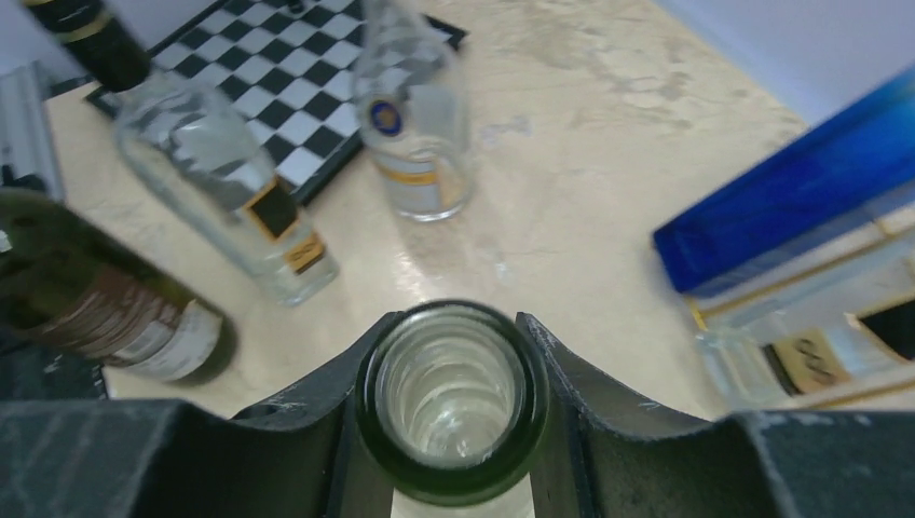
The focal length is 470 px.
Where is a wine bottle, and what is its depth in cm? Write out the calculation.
Pixel: (90, 302)
Edge pixels: (65, 350), (130, 251)
Span in pixels = sqrt((130 - 65)**2 + (350 - 251)**2) = 118 px
Physical span ~ 6.7 cm
Depth = focal length * physical span / span in pixels = 470 * 6.7 / 118 = 26.7 cm
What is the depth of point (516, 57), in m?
0.540
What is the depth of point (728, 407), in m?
0.328
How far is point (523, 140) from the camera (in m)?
0.486
